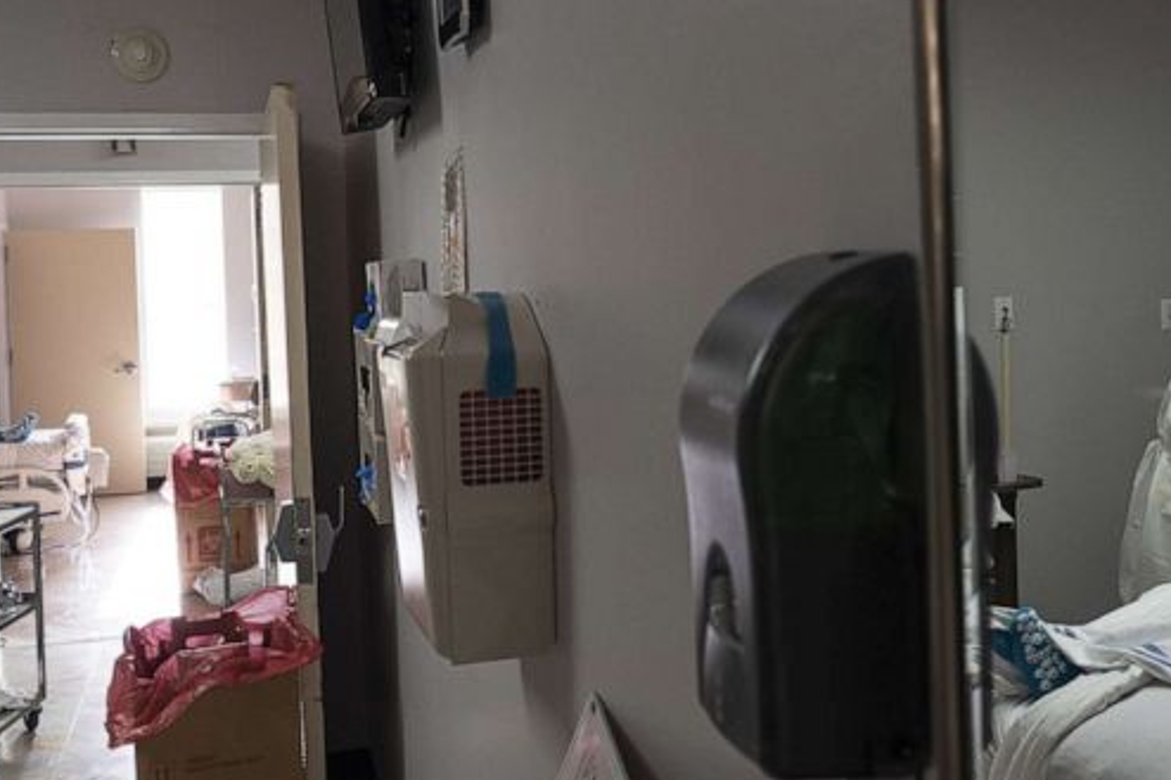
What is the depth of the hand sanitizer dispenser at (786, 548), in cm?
74.9
